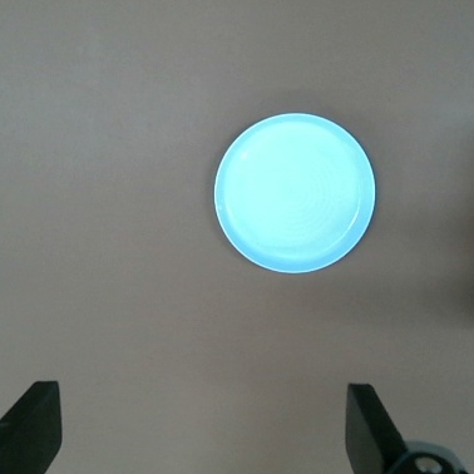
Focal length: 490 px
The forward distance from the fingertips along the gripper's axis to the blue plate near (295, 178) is forty-two centimetres.
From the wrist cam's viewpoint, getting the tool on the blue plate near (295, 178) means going up.
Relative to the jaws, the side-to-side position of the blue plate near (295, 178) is eight centimetres right.
